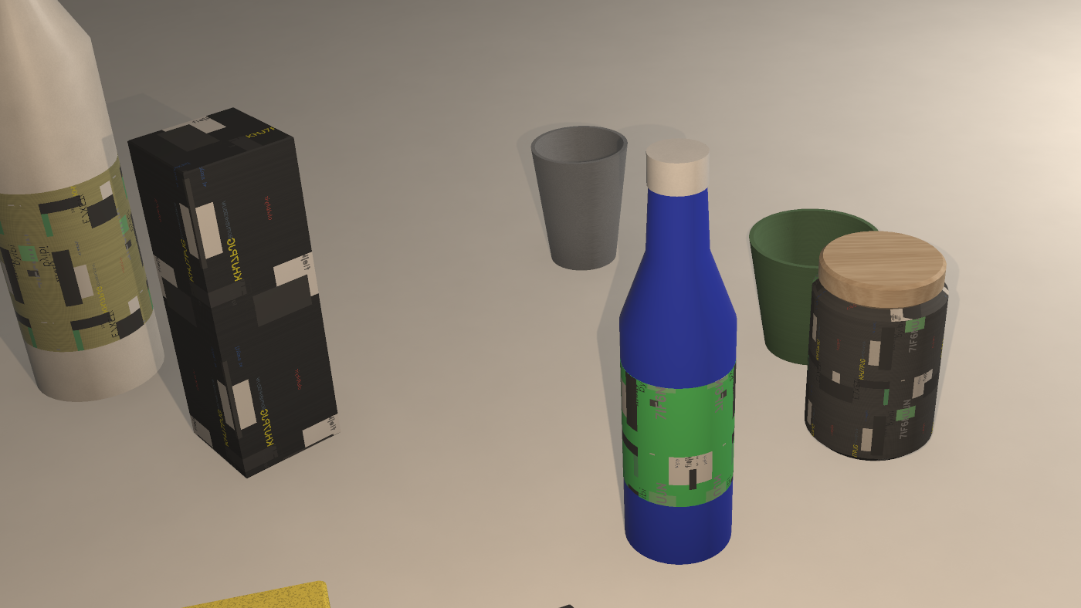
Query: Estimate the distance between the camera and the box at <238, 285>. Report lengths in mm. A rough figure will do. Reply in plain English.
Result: Estimated at 739 millimeters.
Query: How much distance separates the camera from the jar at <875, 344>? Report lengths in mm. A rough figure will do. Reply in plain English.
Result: I'd estimate 728 millimeters.
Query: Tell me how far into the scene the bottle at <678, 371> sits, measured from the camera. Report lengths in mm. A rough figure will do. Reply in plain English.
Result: The camera is 643 millimeters from the bottle at <678, 371>.
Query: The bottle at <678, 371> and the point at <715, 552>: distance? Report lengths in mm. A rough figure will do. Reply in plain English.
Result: Straight line: 125 millimeters.
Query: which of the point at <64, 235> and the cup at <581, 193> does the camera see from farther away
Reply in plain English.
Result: The cup at <581, 193> is further away.
